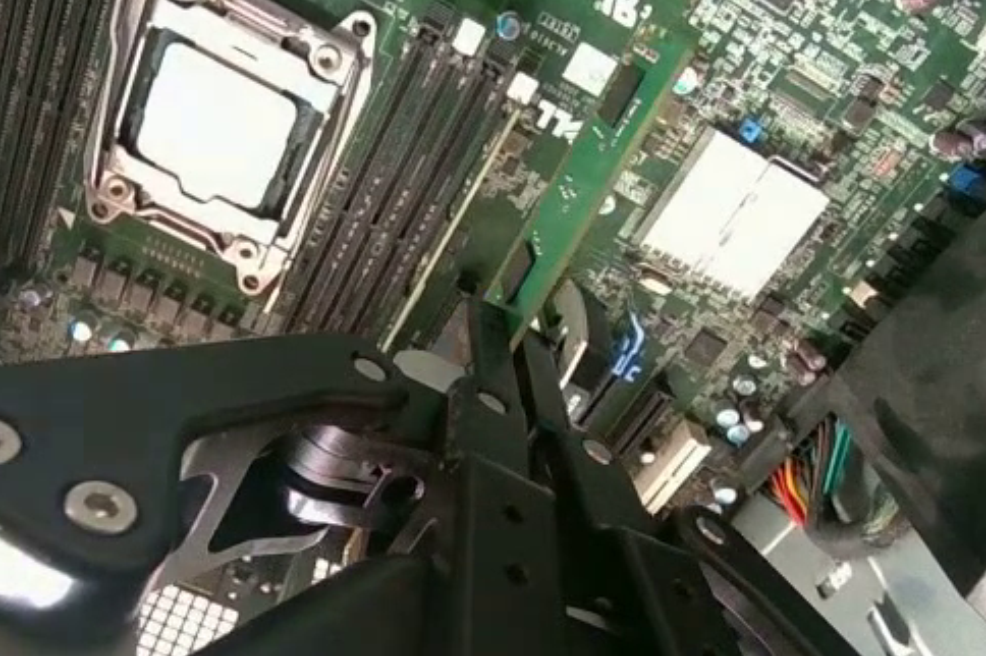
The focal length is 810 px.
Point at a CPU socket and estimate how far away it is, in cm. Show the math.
Location: (231, 104)
Edges: (111, 51), (337, 161)
Span in the image = sqrt((337 - 111)^2 + (161 - 51)^2) = 251 px
Physical span: about 7.6 cm
Distance from the camera = focal length * physical span / span in the image = 810 * 7.6 / 251 = 24.5 cm
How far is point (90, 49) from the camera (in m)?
0.249
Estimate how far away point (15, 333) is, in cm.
30.3
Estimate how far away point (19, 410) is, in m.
0.079
